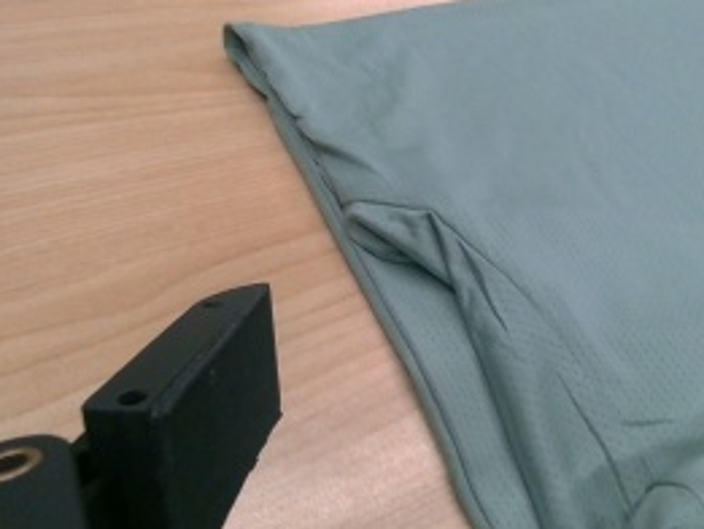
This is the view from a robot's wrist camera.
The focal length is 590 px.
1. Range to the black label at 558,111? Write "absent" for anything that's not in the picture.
absent
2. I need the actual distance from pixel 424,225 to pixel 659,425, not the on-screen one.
roughly 10.2 cm
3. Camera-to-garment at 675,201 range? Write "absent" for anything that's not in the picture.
Looks like 23.2 cm.
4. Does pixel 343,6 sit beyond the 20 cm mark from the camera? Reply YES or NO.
YES
